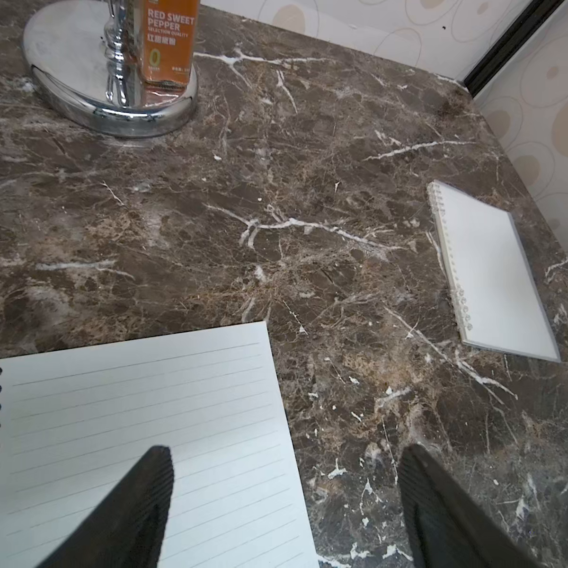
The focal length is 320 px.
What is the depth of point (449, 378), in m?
0.311
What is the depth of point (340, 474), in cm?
23.5
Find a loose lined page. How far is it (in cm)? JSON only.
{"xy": [137, 443], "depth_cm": 19.6}
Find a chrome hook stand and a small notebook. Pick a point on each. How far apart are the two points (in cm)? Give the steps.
Chrome hook stand: pixel (108, 89), depth ≈ 27.0 cm
Small notebook: pixel (492, 275), depth ≈ 40.2 cm
Gap across the image ≈ 43.8 cm
Depth gap = 40.2 - 27.0 = 13.2 cm
Total distance = sqrt(gap across the image^2 + depth gap^2) = sqrt(43.8^2 + 13.2^2) = 45.7 cm
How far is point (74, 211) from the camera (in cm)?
23.9
